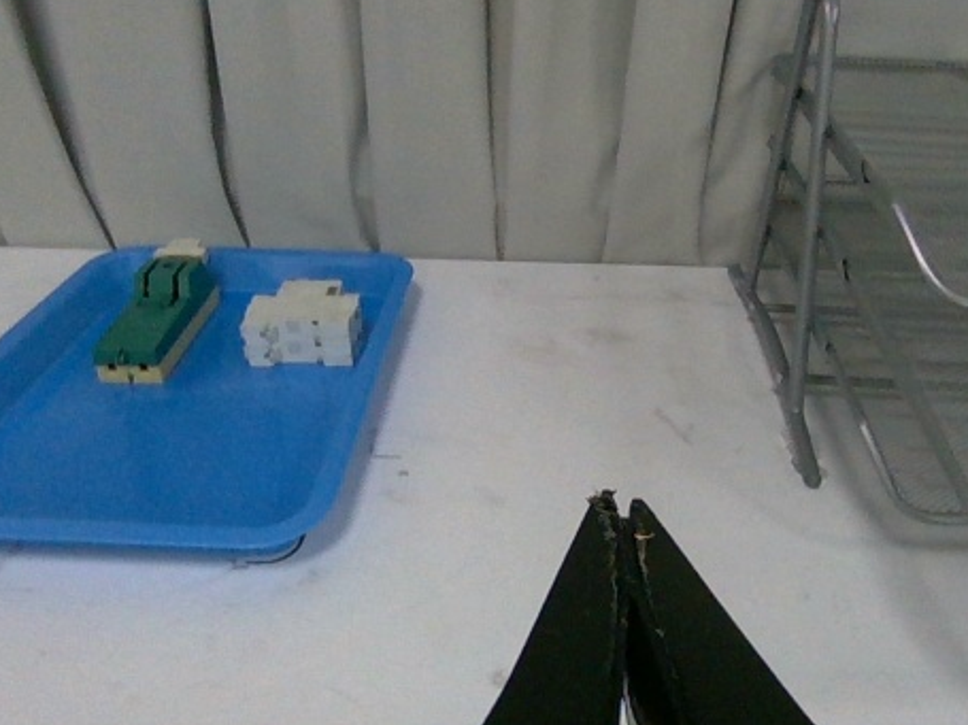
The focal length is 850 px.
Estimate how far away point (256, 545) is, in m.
0.42
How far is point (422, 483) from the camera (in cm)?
50.6
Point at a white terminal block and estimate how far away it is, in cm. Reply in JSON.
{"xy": [301, 324], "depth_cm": 59.6}
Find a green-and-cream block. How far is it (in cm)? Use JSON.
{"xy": [160, 319], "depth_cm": 60.6}
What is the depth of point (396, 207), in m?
0.72
